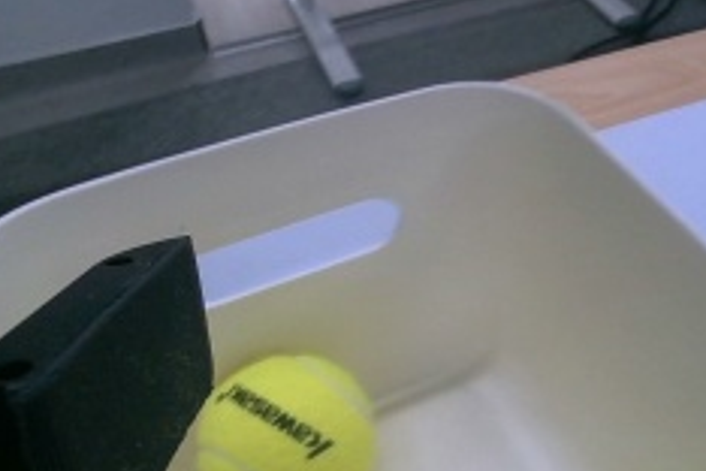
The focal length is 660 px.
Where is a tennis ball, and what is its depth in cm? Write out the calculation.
Location: (285, 439)
Edge pixels: (197, 443), (372, 443)
Size in the image = 372 - 197 = 175 px
True size: about 6.3 cm
Depth = focal length * true size / size in the image = 660 * 6.3 / 175 = 23.8 cm
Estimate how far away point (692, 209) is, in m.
0.39
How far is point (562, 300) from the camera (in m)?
0.24
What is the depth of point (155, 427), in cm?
8.1
